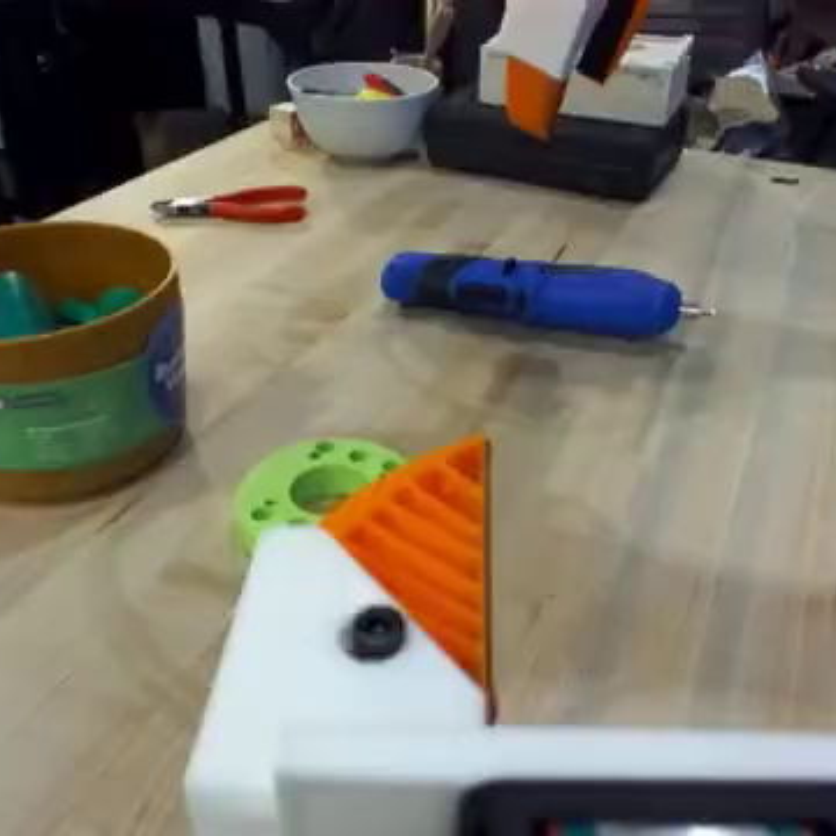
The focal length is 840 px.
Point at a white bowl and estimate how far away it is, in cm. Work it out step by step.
Location: (361, 105)
Endpoints: (296, 111), (423, 111)
Span in the image = 423 - 296 = 127 px
Physical span: about 12.4 cm
Distance = focal length * physical span / span in the image = 840 * 12.4 / 127 = 82.0 cm
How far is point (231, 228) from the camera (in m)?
0.717
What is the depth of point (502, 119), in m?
0.804
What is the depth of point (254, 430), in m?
0.482
